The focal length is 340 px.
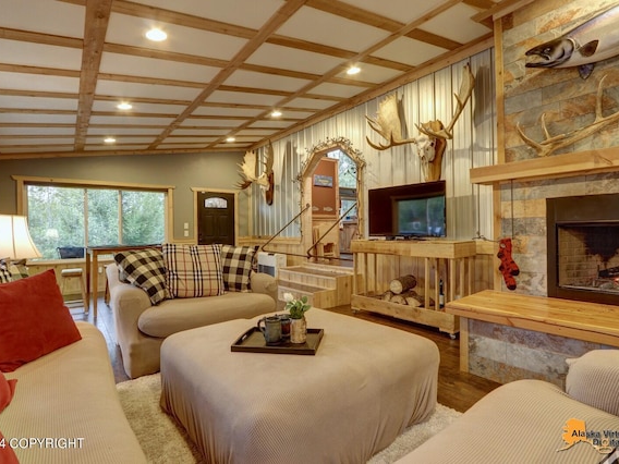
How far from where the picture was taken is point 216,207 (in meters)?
7.91

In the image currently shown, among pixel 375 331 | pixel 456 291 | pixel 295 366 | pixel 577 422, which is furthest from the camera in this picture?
pixel 456 291

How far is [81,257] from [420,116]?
20.8ft

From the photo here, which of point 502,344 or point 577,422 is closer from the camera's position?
point 577,422

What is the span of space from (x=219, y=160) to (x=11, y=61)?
4.96 metres

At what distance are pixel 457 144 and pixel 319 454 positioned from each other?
11.9 feet

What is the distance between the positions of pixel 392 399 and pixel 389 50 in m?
3.46

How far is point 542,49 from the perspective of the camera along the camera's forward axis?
255 centimetres

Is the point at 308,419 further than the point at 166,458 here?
No

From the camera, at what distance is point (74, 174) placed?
642 centimetres

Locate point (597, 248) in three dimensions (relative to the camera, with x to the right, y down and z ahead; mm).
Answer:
(2152, 126, 2535)

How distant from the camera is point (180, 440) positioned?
1792mm

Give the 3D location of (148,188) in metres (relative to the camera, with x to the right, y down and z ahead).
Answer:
(-3.30, -0.89, 7.14)

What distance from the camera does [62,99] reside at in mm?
3906

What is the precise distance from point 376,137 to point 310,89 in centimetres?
113

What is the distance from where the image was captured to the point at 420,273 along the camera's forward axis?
429 cm

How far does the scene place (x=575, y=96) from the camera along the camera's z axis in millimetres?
2491

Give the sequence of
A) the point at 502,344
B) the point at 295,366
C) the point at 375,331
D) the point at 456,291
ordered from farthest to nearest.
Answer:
the point at 456,291 → the point at 502,344 → the point at 375,331 → the point at 295,366

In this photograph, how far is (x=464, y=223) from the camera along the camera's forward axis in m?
3.89

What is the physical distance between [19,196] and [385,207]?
6.08m

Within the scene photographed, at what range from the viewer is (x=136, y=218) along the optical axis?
7131mm

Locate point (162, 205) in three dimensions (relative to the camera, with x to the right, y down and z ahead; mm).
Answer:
(-3123, -571, 7413)
